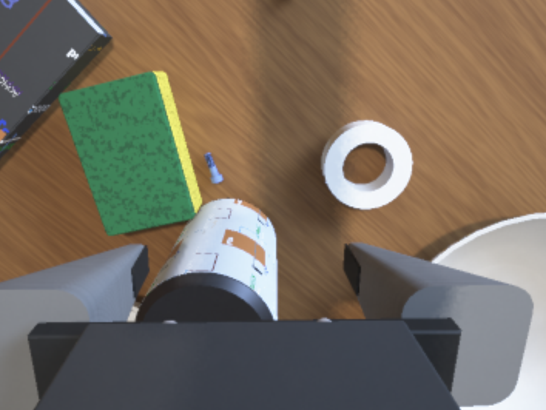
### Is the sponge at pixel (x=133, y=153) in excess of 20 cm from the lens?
Yes

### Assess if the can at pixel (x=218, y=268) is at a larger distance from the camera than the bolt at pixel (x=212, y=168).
No

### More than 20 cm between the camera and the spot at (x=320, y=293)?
Yes

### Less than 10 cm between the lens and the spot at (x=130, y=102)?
No

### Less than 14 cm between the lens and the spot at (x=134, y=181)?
No

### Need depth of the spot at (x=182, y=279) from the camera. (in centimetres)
18.2 cm

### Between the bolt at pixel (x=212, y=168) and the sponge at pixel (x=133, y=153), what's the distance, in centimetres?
5.3 cm

